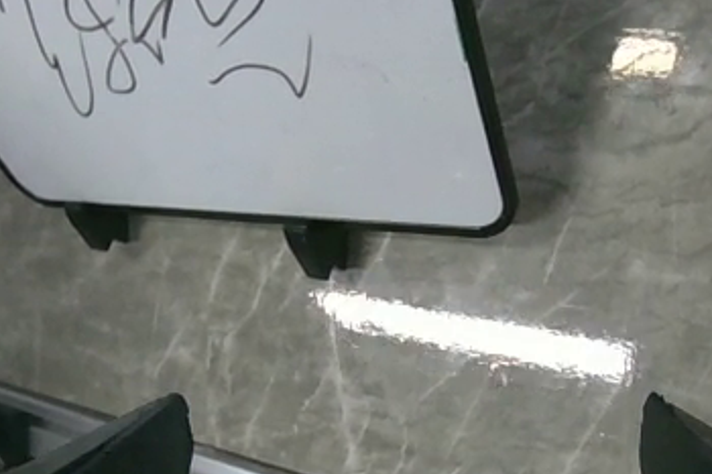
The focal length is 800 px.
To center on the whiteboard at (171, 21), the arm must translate left.
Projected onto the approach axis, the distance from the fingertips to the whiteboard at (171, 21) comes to 20.1 centimetres.
